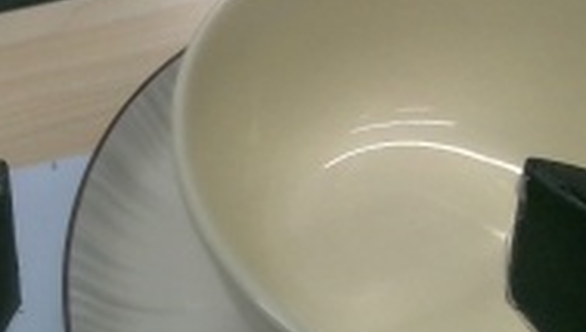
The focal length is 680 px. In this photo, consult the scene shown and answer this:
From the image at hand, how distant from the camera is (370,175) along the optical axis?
192 millimetres

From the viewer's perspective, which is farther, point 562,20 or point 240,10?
point 562,20

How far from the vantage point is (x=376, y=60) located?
0.17 m

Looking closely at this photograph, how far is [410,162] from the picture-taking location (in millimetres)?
194

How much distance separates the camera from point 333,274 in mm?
182

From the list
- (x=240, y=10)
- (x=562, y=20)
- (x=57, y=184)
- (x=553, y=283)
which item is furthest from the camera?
(x=57, y=184)

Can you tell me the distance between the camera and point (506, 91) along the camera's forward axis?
181 millimetres

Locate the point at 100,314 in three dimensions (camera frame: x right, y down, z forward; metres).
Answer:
(-0.044, 0.034, 0.151)

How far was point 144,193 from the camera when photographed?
6.91 inches

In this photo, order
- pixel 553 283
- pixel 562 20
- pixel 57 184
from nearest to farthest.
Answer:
1. pixel 553 283
2. pixel 562 20
3. pixel 57 184

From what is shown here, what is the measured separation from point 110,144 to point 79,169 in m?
0.04

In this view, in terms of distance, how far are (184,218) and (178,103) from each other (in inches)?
2.50

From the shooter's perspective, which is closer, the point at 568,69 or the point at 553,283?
the point at 553,283

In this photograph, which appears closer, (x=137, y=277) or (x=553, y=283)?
(x=553, y=283)

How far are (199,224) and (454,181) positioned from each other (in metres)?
0.10

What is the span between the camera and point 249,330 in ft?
0.56

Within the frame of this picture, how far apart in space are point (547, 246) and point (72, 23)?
0.23 meters

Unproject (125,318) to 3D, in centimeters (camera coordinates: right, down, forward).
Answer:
(-4.0, 3.6, 15.8)

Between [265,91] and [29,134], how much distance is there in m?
0.12

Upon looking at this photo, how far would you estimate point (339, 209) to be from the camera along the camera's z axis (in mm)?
190

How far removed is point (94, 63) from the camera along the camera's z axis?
255 mm

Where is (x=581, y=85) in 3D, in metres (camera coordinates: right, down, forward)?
(0.068, -0.019, 0.171)
